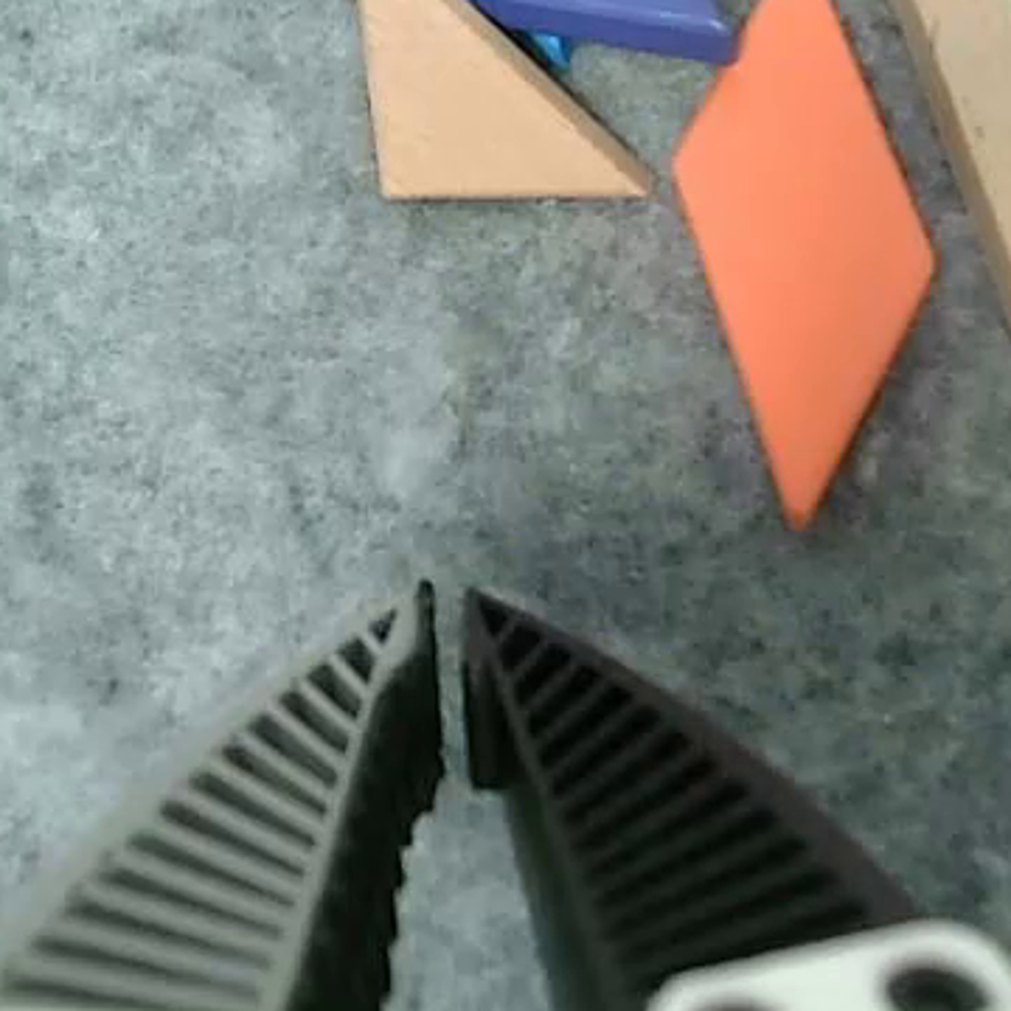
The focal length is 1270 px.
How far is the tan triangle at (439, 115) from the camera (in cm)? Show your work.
Real size ~ 2.2 cm
Edges: (379, 180), (512, 39)
Size in pixels = sqrt((512 - 379)**2 + (180 - 39)**2) = 194 px
Depth = focal length * real size / size in pixels = 1270 * 2.2 / 194 = 14.4 cm
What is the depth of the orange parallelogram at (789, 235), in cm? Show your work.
Real size ~ 2.4 cm
Edges: (702, 265), (912, 194)
Size in pixels = sqrt((912 - 702)**2 + (265 - 194)**2) = 222 px
Depth = focal length * real size / size in pixels = 1270 * 2.4 / 222 = 13.7 cm
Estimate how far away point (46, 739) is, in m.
0.144
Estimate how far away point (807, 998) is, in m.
0.072
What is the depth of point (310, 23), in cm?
16.4
